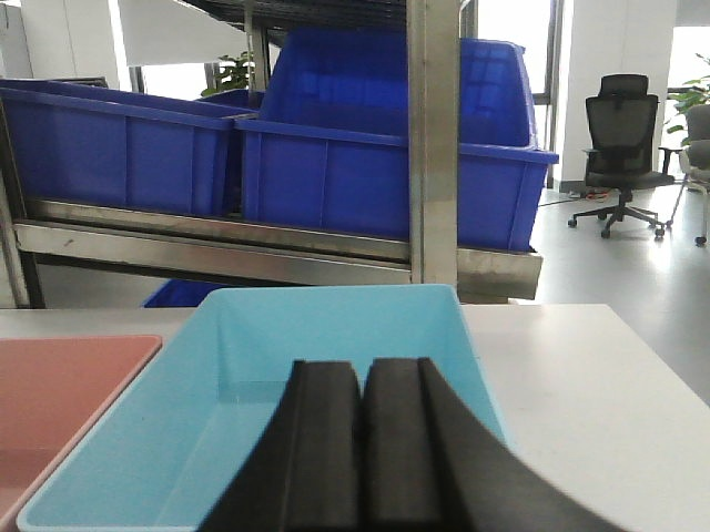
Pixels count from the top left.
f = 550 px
What's farther from the viewpoint: the point at (x=395, y=184) or the light blue tub at (x=335, y=326)?
a) the point at (x=395, y=184)
b) the light blue tub at (x=335, y=326)
a
Please compare the point at (x=113, y=133) and the point at (x=70, y=477) and say which is nearer to the camera.
a) the point at (x=113, y=133)
b) the point at (x=70, y=477)
b
Which is at less depth: the point at (x=430, y=429) or the point at (x=599, y=380)?
a) the point at (x=599, y=380)
b) the point at (x=430, y=429)
b
Which is nearer to us in this shot, the point at (x=415, y=135) or the point at (x=310, y=210)?
a) the point at (x=415, y=135)
b) the point at (x=310, y=210)
a
